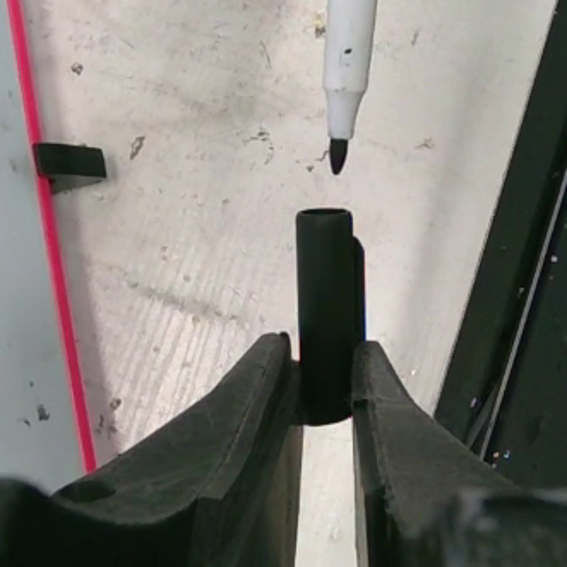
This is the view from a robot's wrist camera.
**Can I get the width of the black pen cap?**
0.5in

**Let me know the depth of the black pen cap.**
5.5in

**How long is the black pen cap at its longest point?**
1.6in

